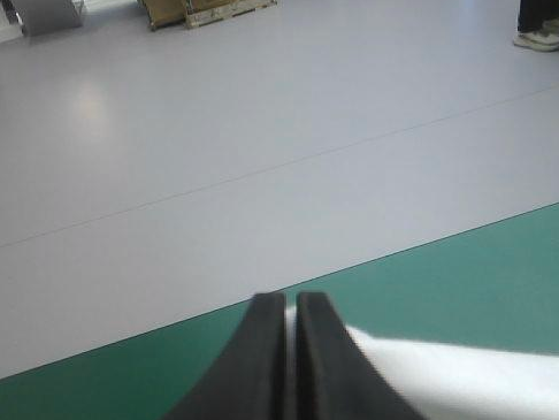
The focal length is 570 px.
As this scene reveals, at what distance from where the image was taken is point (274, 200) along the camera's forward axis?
2383 mm

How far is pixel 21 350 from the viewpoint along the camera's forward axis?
77.01 inches

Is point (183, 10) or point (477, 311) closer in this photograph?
point (477, 311)

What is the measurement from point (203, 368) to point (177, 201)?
6.013 feet

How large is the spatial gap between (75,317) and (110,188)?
819mm

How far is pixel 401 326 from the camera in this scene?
719 mm

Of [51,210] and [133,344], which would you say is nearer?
[133,344]

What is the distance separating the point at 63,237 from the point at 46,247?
79 mm

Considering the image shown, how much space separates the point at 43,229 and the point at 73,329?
0.701 metres

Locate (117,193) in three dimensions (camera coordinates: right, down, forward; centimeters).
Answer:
(-74.8, -7.6, 265.2)

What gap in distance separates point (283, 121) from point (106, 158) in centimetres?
93.3

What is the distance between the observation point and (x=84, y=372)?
761 millimetres

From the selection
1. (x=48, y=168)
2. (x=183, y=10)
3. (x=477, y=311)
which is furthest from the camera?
(x=183, y=10)

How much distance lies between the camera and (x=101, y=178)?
278.5cm

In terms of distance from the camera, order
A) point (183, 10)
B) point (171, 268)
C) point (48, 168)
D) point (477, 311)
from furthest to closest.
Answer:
point (183, 10)
point (48, 168)
point (171, 268)
point (477, 311)

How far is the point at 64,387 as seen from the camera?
74.7 cm

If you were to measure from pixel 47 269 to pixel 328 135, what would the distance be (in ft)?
4.536

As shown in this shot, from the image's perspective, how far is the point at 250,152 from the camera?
274.2 cm

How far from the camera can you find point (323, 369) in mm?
86

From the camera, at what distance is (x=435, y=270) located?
30.92 inches

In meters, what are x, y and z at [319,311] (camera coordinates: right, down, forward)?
(0.008, 0.019, 0.109)

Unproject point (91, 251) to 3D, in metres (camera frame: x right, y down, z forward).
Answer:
(-0.759, 0.166, 2.332)
